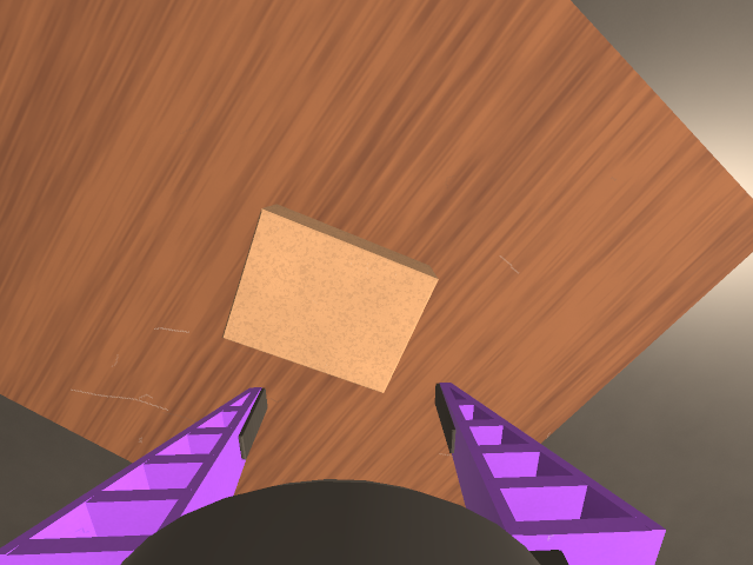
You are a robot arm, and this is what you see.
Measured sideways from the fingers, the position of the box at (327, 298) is 1.1 cm left.
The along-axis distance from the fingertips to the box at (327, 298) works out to 3.4 cm.
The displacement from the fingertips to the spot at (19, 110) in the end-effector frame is 14.9 cm left, 10.8 cm up and 6.3 cm forward.
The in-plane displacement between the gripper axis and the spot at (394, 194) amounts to 2.0 cm right and 7.1 cm up.
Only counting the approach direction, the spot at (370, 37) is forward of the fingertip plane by 6.1 cm.
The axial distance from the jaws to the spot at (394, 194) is 6.0 cm.
